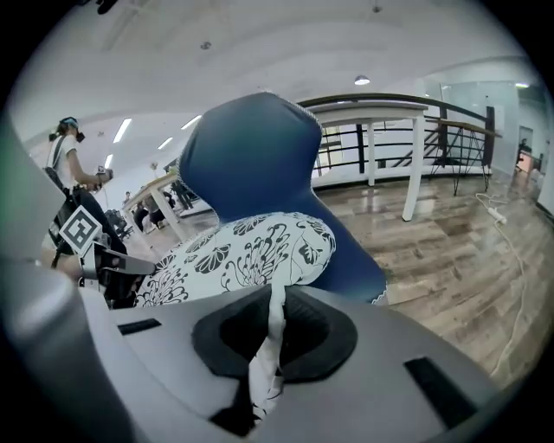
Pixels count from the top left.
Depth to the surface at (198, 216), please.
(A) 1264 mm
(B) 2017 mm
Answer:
B
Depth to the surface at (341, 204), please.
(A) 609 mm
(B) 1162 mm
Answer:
B
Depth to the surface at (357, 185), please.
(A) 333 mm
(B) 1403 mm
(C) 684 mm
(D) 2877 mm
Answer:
B
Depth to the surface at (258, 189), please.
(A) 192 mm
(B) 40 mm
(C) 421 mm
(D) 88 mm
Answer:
C
